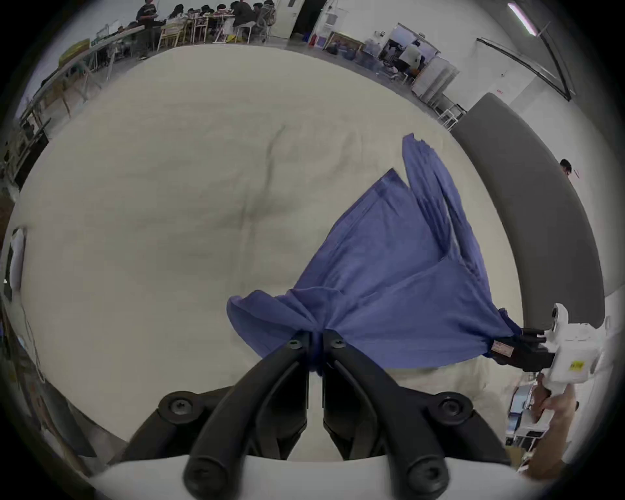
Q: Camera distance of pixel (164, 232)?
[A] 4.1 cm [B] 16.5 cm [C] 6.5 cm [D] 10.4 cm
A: [B] 16.5 cm
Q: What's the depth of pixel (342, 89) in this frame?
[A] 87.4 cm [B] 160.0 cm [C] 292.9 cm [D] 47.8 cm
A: [D] 47.8 cm
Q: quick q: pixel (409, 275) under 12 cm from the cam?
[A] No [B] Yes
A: [A] No
